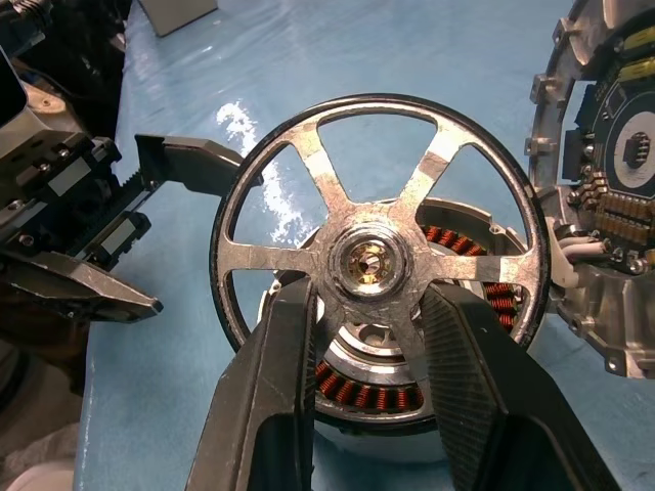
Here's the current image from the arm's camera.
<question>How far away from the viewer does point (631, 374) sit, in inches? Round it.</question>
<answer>I'd say 3 in.</answer>
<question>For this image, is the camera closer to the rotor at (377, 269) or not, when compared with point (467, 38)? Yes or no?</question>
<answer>Yes.</answer>
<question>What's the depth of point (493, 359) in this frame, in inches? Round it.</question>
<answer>I'd estimate 3 in.</answer>
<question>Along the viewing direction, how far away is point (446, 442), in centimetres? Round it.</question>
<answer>It's about 8 cm away.</answer>
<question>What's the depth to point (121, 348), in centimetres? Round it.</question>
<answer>Looks like 20 cm.</answer>
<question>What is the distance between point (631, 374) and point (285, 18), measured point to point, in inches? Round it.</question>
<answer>About 22 in.</answer>
